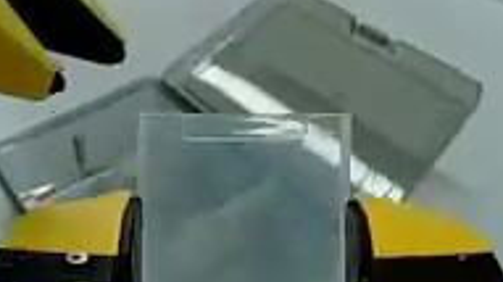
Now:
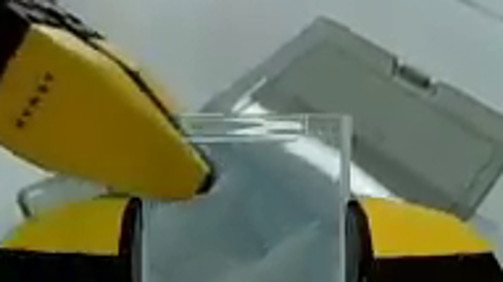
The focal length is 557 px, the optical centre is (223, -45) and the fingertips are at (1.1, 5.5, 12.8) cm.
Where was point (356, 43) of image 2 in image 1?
[316, 3]
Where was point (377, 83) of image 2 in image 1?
[337, 42]
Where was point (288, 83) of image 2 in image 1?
[252, 47]
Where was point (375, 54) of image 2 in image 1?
[334, 13]
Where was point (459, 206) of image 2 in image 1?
[417, 163]
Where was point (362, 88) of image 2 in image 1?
[323, 48]
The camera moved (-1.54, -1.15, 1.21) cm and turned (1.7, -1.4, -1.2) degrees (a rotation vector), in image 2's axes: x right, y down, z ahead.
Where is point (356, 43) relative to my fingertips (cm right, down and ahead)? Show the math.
Match in image 1: (316, 3)
Lens distortion: too large to triangulate
Estimated depth ≈ 35.9 cm
Right of the camera ≈ 8.8 cm
Down from the camera ≈ 5.8 cm
Offset = (right, down, depth) − fingertips = (8.8, 5.8, 35.9) − (1.1, 5.5, 12.8) = (7.7, 0.3, 23.1) cm
If I closed now, would that point be between the fingertips? no
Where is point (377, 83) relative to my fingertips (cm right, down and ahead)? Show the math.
Match in image 1: (337, 42)
Lens distortion: too large to triangulate
Estimated depth ≈ 33.3 cm
Right of the camera ≈ 9.7 cm
Down from the camera ≈ 8.0 cm
Offset = (right, down, depth) − fingertips = (9.7, 8.0, 33.3) − (1.1, 5.5, 12.8) = (8.6, 2.5, 20.5) cm
If I closed now, would that point be between the fingertips? no
